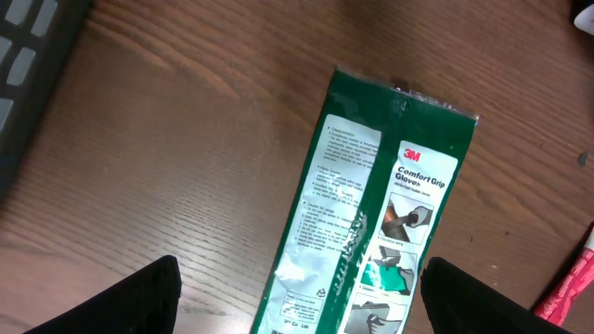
Quick sanity check: is the green glove pack located at 391,142 closer than 8cm to the end effector tips? Yes or no? -> no
